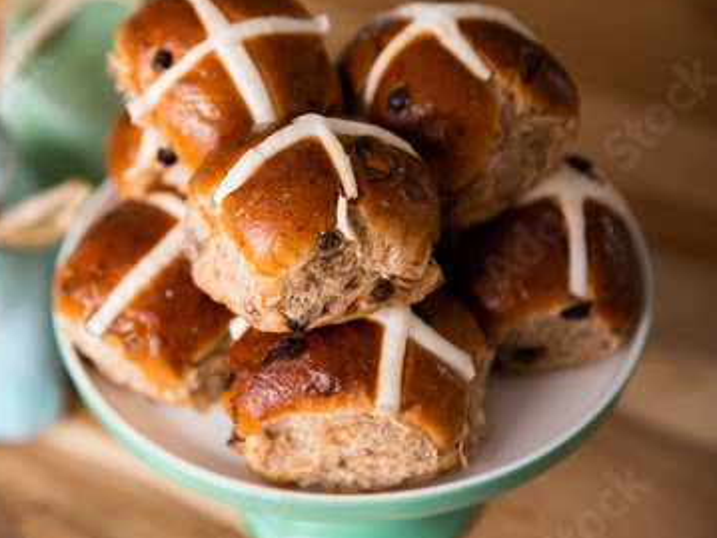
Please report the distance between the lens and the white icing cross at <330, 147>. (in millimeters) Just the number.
346

